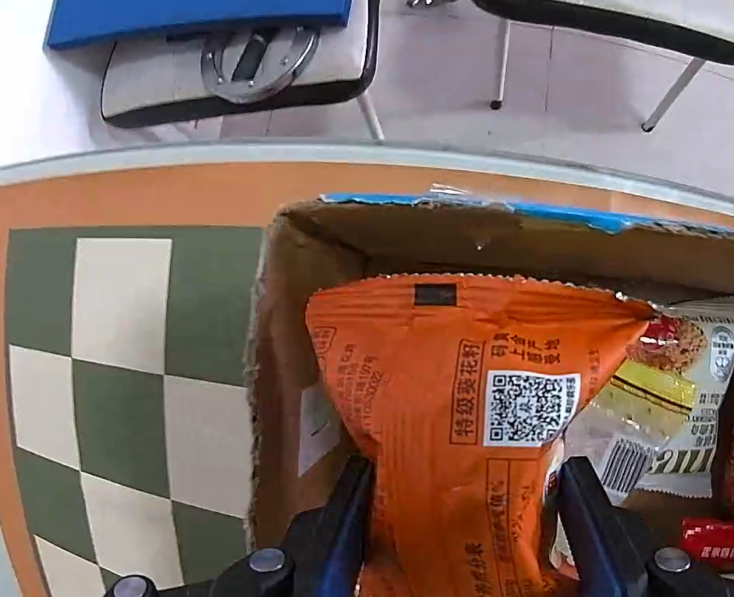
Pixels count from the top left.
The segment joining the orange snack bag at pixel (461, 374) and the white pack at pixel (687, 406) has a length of 0.128m.
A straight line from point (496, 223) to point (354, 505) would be 0.081m long.
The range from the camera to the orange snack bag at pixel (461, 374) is 0.095m.
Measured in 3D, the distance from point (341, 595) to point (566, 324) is 0.074m.
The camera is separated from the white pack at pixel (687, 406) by 0.157m.
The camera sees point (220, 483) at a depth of 0.251m.
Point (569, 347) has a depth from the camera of 0.095m.
